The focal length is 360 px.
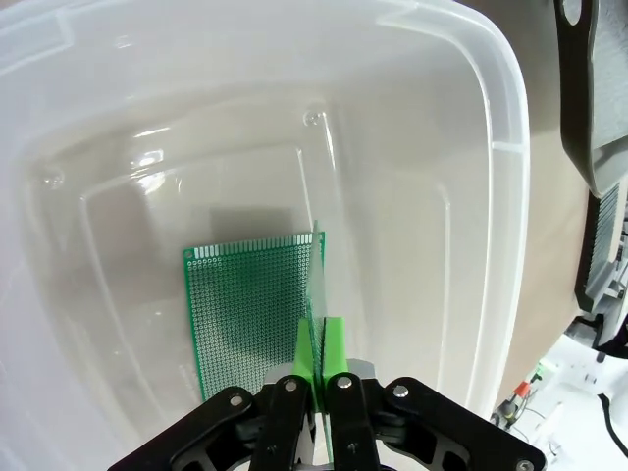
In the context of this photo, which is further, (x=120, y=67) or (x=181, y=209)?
(x=181, y=209)

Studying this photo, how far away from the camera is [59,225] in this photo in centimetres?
12.9

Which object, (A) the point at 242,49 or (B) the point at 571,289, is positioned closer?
(A) the point at 242,49

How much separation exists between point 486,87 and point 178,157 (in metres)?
0.134

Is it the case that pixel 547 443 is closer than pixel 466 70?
No

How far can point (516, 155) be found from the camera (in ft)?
0.402

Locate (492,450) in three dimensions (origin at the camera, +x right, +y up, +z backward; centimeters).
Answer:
(4.5, -5.3, -7.0)

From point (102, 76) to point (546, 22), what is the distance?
439mm

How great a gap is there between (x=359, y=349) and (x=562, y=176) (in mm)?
362

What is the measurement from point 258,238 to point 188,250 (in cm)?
3.7

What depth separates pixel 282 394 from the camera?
3.89 inches

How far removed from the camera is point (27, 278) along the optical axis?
125 mm

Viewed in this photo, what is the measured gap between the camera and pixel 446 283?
6.86 inches

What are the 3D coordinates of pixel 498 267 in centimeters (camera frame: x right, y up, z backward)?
(8.2, -1.2, -14.3)

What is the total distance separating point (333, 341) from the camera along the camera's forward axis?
0.127m

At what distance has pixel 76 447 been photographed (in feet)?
0.495

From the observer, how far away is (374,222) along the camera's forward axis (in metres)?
0.213
